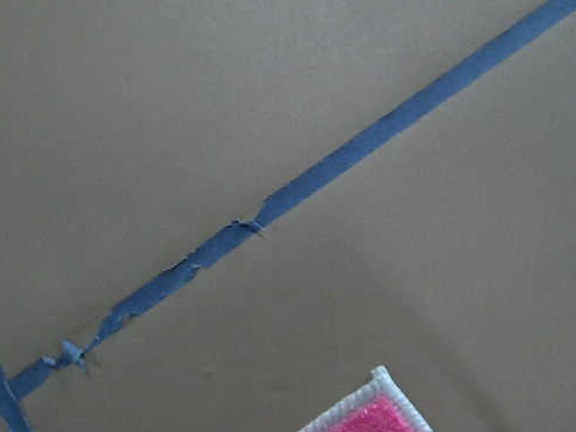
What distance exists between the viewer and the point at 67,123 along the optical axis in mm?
252

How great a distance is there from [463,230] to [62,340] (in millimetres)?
176

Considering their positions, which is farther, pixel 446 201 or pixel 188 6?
pixel 188 6

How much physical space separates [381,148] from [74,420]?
0.173 meters

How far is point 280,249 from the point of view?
22.6 centimetres

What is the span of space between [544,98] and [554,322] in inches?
3.61

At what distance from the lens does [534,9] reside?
227mm

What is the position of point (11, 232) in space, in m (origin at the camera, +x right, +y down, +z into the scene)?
(-0.125, 0.008, 0.247)

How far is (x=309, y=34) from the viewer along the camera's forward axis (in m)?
0.241

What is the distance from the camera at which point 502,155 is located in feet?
0.717

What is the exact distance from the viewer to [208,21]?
0.821ft

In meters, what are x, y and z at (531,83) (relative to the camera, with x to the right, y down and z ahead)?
(0.102, -0.056, 0.222)

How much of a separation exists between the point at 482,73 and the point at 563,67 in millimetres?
33

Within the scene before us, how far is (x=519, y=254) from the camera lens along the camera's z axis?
211 mm

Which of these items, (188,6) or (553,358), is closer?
(553,358)

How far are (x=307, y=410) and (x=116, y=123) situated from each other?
15.1 cm

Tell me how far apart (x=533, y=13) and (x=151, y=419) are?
0.235 meters

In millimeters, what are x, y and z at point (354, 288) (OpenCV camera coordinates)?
(27, 30, 218)

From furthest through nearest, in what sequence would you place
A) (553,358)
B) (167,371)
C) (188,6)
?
(188,6)
(167,371)
(553,358)

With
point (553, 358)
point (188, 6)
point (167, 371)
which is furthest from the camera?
point (188, 6)

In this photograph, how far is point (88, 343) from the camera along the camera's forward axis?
0.761 ft

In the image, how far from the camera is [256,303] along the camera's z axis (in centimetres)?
22.4

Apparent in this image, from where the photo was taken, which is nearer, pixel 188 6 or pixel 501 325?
pixel 501 325
